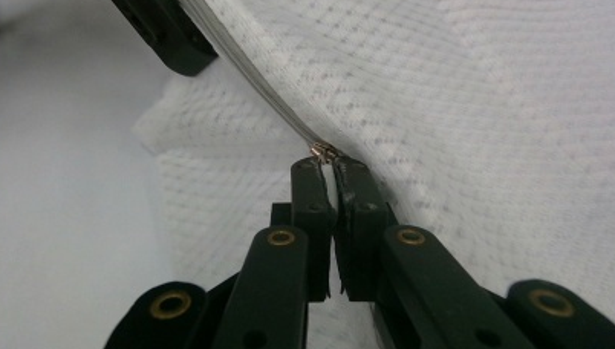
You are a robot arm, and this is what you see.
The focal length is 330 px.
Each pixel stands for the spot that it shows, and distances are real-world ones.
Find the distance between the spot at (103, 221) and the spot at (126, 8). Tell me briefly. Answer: approx 0.099 m
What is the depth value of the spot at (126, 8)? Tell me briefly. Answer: Close to 0.127 m.
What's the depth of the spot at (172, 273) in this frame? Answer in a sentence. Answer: It's about 0.143 m away.
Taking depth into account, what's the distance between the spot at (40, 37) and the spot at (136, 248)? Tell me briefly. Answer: Somewhere around 0.181 m.
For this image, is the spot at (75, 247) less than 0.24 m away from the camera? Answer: Yes
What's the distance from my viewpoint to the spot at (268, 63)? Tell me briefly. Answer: Approximately 0.099 m.
